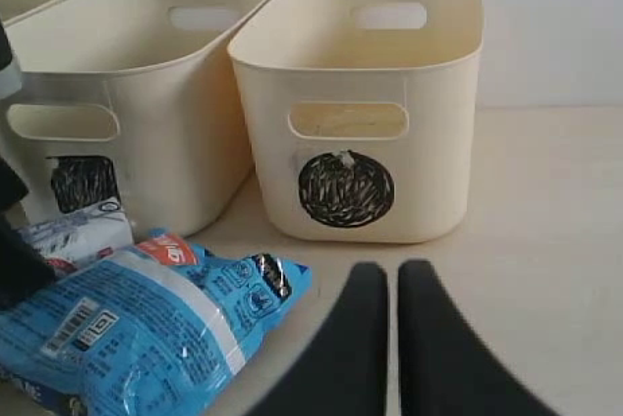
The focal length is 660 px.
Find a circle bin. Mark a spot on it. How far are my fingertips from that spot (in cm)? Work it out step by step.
Where the fingertips would meet: pixel (393, 305), depth ≈ 12.0 cm
Circle bin: pixel (358, 84), depth ≈ 41.4 cm
Ahead = object depth − fingertip depth = 41.4 − 12.0 = 29.4 cm
Right of the fingertips ≈ -2.3 cm
Down from the fingertips ≈ -6.0 cm
Distance = √(ahead² + right² + down²) = √(29.4² + (-2.3)² + (-6.0)²) = 30.1 cm
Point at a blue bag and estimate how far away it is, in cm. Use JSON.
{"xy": [127, 346], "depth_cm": 33.0}
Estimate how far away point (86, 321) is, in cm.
34.8
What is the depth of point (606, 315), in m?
0.416
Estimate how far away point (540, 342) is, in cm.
39.8
